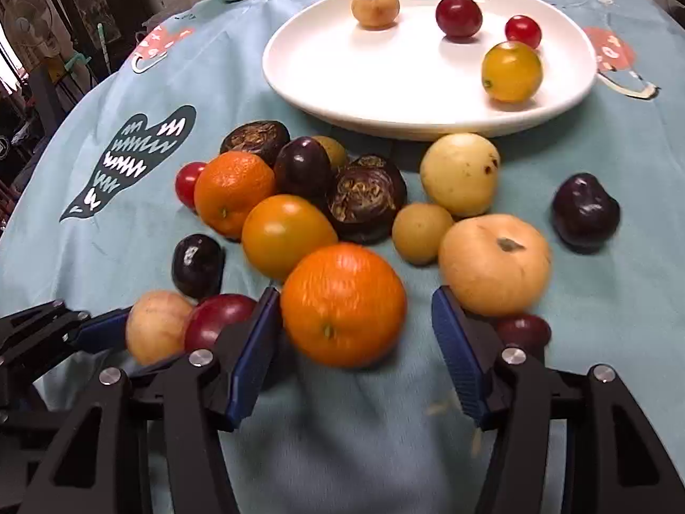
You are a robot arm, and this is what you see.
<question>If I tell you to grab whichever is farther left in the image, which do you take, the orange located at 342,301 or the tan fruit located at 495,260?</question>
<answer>the orange</answer>
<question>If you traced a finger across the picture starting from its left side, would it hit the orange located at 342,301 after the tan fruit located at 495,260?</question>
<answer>no</answer>
